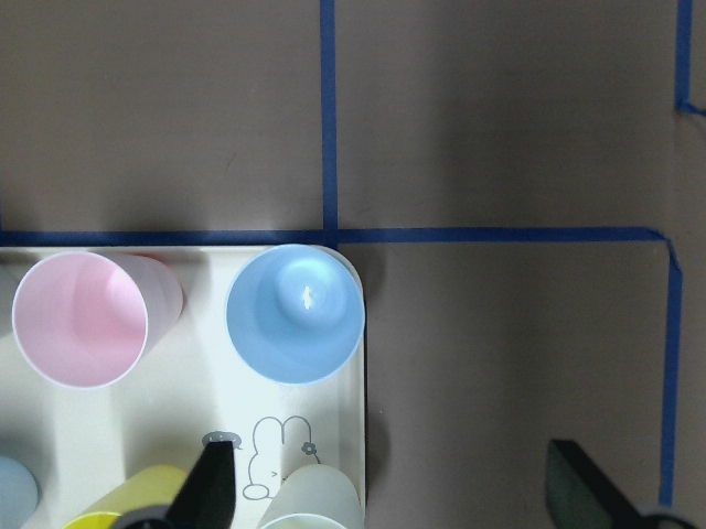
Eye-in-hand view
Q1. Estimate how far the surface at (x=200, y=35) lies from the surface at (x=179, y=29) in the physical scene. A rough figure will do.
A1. 15 mm

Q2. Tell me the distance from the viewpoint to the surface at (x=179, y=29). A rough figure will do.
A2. 349 mm

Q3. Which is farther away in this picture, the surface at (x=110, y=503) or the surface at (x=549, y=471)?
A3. the surface at (x=110, y=503)

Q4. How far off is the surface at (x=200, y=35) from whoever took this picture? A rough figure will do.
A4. 349 mm

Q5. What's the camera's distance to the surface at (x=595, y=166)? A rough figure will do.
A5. 349 mm

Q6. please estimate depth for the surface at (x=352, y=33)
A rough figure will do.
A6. 346 mm

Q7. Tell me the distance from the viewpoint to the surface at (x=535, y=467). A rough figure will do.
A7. 368 mm

